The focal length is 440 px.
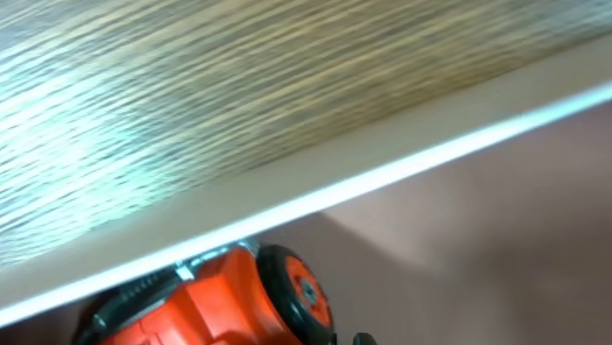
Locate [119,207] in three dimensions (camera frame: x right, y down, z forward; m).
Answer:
(-0.059, 0.011, 0.145)

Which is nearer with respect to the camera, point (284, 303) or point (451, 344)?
point (284, 303)

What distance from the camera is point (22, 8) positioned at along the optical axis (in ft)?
0.457

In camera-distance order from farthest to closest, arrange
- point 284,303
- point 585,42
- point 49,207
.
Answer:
point 49,207
point 585,42
point 284,303

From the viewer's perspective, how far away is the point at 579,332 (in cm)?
13.5

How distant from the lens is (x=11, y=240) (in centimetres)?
15.1

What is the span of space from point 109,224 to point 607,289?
0.524 ft

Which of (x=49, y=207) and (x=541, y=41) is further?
(x=49, y=207)

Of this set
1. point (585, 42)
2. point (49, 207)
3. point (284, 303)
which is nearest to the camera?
point (284, 303)

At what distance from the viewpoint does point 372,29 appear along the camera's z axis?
0.427 ft

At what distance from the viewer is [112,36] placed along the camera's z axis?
0.138 m

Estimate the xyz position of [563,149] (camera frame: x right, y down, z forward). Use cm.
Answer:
(7.8, -0.7, 12.7)

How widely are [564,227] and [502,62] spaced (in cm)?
5.5

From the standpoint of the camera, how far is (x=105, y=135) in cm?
14.2

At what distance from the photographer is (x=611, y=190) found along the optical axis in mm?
128

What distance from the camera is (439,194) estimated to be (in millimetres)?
132

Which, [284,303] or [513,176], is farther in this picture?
[513,176]

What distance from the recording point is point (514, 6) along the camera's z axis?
0.410ft

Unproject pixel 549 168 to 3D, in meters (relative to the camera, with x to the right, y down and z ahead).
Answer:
(0.074, -0.001, 0.128)

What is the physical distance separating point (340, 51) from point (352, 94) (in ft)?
0.043

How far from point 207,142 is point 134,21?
1.59 inches
